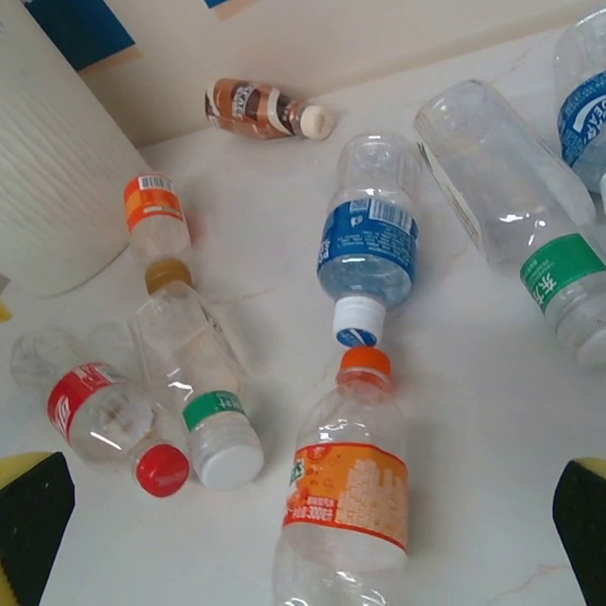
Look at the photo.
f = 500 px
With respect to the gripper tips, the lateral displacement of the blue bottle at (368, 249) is 0.03 m to the right.
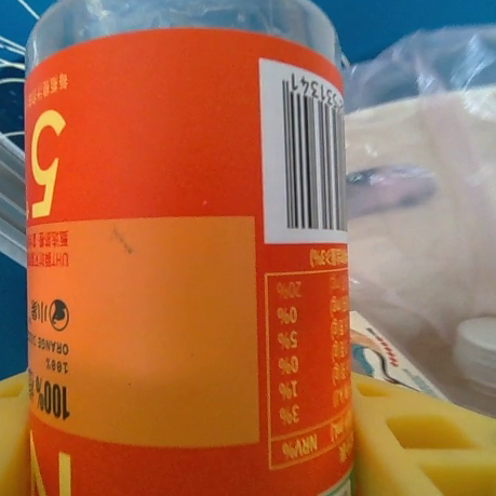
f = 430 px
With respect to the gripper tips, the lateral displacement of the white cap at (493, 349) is 0.13 m to the right.
